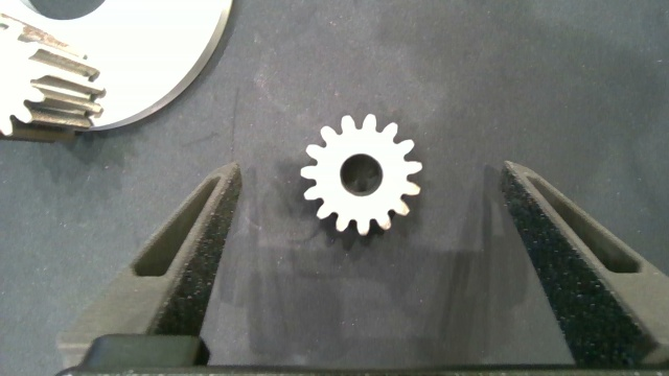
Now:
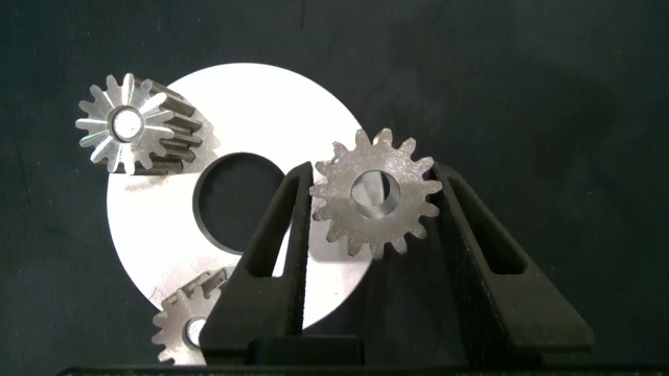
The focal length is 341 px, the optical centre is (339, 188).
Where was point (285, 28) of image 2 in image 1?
out of view
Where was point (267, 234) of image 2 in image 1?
on the gripper
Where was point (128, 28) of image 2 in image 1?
out of view
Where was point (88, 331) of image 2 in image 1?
out of view
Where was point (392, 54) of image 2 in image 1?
out of view
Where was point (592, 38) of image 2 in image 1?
out of view
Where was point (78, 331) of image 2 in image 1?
out of view
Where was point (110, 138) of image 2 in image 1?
out of view
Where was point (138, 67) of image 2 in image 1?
out of view
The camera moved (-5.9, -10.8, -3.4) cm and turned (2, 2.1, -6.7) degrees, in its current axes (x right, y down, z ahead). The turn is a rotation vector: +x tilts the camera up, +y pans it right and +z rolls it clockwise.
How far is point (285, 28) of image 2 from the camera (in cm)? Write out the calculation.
Match in image 1: out of view, so can't triangulate
Depth ≈ 17.2 cm
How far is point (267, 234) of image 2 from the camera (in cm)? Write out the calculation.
Match in image 1: it moves with the camera, so can't triangulate
Depth ≈ 8.9 cm
